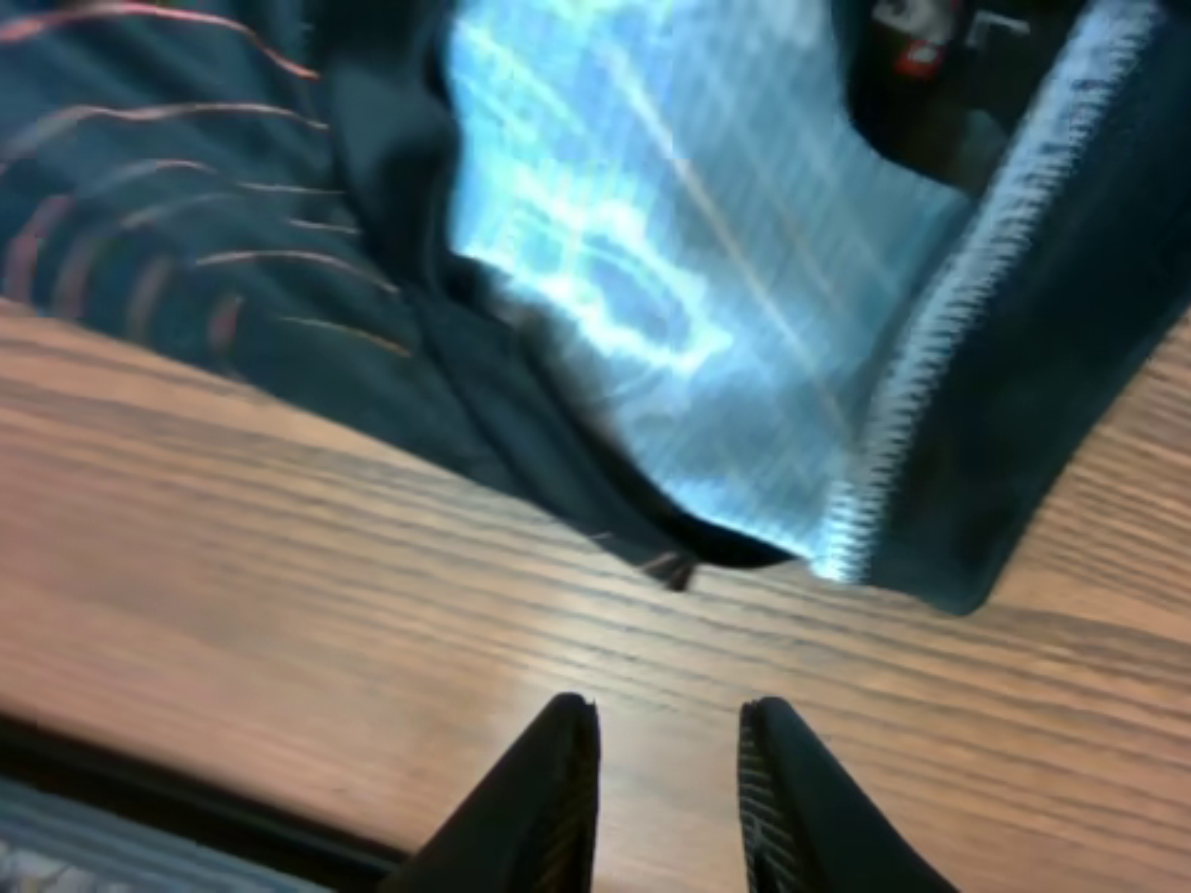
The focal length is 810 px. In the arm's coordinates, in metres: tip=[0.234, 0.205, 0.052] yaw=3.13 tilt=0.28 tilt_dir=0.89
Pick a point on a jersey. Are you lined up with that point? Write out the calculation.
Jersey: pixel (152, 172)
Going straight down, the gripper lands at: (724, 450)
Error right in the image ≈ -0.099 m
Error up in the image ≈ 0.040 m
Image right, in the arm's axes = (cos(yaw), sin(yaw)) = (cos(3.13), sin(3.13)) = (-1.000, 0.012)
Image up, in the arm's axes = (-sin(yaw), cos(yaw)) = (-0.012, -1.000)
Move = error right × image right + error up × image up = -0.099 × (-1.000, 0.012) + 0.040 × (-0.012, -1.000) = (0.099, -0.041) m
Target = tip + move = (0.234, 0.205) + (0.099, -0.041) = (0.333, 0.164) m
Length of the move = √(0.099² + (-0.041)²) = 0.107 m
Lined up (within 0.02 m)? 0.107 ≥ 0.02, so no
